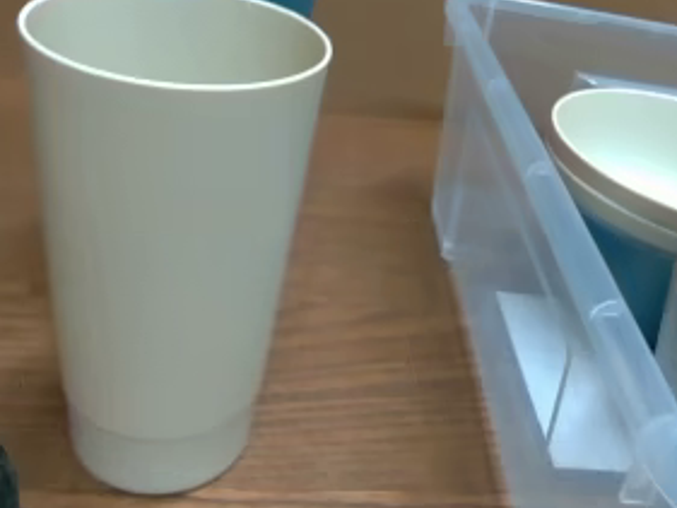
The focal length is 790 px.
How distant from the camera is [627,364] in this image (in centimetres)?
18.3

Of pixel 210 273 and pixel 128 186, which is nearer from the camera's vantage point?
pixel 128 186

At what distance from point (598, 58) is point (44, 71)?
0.36m

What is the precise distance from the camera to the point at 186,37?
0.27 meters

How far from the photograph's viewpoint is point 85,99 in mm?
204

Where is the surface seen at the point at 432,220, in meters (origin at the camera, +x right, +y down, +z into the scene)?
(0.060, -0.022, 0.495)

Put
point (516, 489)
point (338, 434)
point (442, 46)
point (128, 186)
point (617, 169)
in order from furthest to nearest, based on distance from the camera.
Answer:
1. point (442, 46)
2. point (617, 169)
3. point (338, 434)
4. point (516, 489)
5. point (128, 186)

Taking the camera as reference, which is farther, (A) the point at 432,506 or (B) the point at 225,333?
(A) the point at 432,506

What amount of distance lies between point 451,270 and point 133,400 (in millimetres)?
227

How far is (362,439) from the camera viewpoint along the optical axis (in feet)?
1.10

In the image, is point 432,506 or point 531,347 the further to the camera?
point 432,506

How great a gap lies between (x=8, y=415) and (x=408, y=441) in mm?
160

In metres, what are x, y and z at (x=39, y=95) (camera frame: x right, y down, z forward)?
(-0.079, -0.042, 0.213)

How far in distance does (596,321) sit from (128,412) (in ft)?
0.52

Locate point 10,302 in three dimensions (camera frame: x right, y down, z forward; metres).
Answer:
(-0.150, 0.022, 0.377)

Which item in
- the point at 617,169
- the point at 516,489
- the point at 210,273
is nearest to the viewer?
the point at 210,273

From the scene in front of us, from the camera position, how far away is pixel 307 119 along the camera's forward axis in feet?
0.76

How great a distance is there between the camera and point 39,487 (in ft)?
0.97

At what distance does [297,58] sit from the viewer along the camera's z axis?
0.25m

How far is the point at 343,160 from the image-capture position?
0.55 metres

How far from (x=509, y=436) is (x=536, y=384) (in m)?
0.05

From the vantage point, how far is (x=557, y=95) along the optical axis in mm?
478

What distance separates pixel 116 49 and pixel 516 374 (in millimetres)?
187
